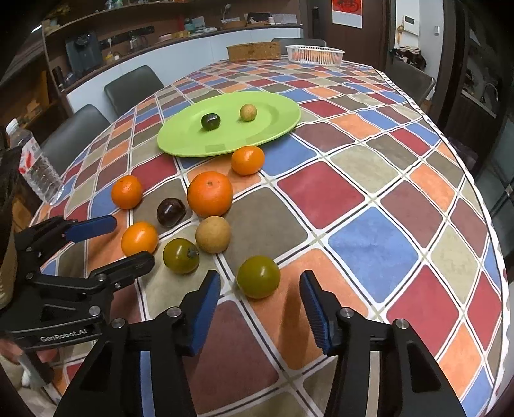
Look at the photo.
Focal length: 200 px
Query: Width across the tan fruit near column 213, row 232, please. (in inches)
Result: It measures about 1.0 inches.
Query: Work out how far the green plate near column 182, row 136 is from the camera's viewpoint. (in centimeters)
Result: It's about 26.1 centimeters away.
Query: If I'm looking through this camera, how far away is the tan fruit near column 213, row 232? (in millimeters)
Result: Looks like 139 millimeters.
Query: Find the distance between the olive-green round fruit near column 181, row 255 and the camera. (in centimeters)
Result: Close to 13.1 centimeters.
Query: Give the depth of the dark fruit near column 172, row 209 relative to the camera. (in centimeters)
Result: The dark fruit near column 172, row 209 sits about 16.2 centimeters away.
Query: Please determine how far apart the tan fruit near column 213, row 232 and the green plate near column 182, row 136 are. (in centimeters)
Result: approx 19.8 centimeters
